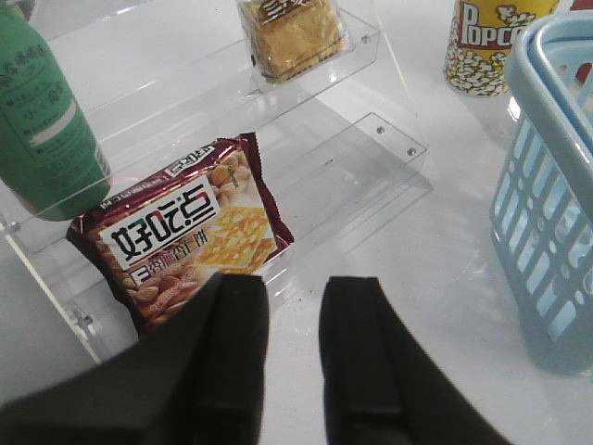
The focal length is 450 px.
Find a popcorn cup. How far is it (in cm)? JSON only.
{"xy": [486, 27], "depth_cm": 48.2}
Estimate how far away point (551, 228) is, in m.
0.312
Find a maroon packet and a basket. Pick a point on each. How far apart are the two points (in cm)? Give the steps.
Maroon packet: at (200, 218), depth ≈ 33.3 cm
Basket: at (542, 204), depth ≈ 31.9 cm
Difference in the image plane ≈ 24.2 cm
Depth difference = 33.3 − 31.9 = 1.4 cm
Total distance = √(difference in the image plane² + depth difference²) = √(24.2² + 1.4²) = 24.2 cm
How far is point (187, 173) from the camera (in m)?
0.322
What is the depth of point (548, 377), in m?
0.349
